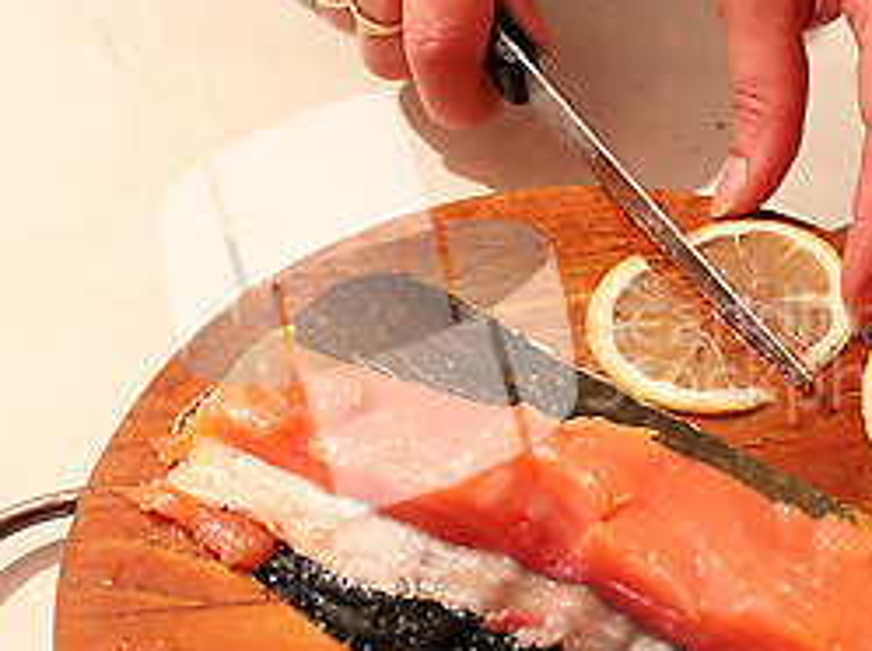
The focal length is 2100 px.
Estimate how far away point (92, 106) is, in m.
0.604
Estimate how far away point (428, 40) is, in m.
0.520
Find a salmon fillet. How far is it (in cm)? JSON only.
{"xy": [642, 547], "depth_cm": 45.9}
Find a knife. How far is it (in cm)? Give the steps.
Location: (628, 194)
Edges: (492, 29), (807, 390)
Size in pixels = sqrt((807 - 492)^2 + (390 - 29)^2) = 479 px
True size: about 12.1 cm
Distance from the camera = focal length * true size / size in pixels = 2100 * 12.1 / 479 = 53.0 cm
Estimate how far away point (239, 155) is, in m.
0.589
